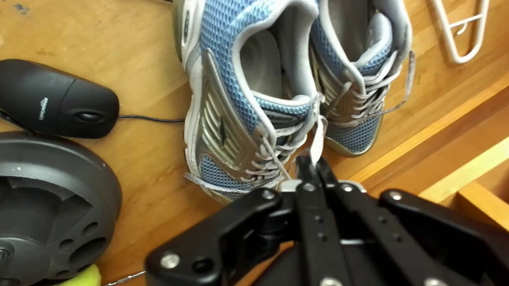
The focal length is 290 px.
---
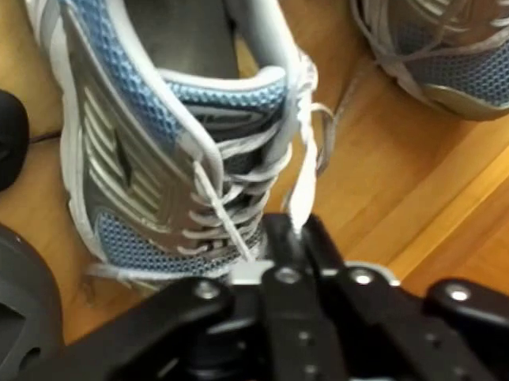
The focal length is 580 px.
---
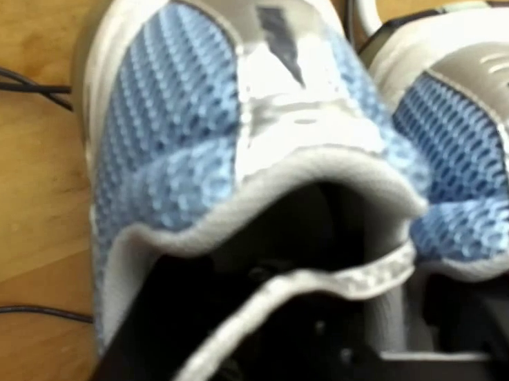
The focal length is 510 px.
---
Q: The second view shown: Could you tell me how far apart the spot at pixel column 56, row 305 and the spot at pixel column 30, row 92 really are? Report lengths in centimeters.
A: approx. 12.2 centimetres
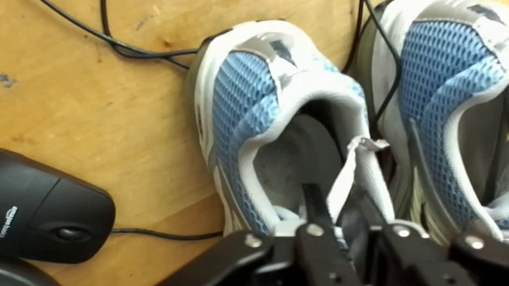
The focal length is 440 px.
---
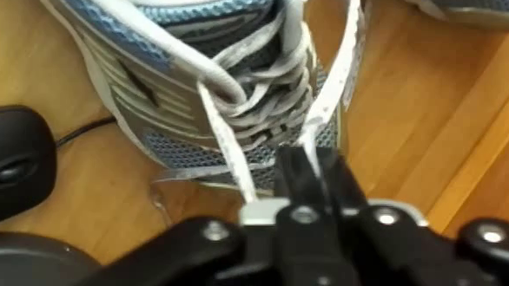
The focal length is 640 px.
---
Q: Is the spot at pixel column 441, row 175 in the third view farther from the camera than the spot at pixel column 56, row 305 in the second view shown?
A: nope
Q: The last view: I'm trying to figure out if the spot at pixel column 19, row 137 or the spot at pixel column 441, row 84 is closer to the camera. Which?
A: the spot at pixel column 19, row 137
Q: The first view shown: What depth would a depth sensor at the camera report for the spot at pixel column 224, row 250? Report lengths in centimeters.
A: approx. 9.6 centimetres
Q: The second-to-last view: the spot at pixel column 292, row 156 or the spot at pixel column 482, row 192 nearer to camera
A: the spot at pixel column 292, row 156
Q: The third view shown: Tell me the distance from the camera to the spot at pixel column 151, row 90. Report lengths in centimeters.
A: approx. 10.8 centimetres
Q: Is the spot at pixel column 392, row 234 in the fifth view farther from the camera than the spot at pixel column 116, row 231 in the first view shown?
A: nope
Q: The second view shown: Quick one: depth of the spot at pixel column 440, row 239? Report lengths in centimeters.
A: approx. 46.2 centimetres
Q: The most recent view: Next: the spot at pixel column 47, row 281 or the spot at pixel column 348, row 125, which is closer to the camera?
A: the spot at pixel column 47, row 281
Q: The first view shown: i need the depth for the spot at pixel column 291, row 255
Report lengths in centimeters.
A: approx. 9.0 centimetres
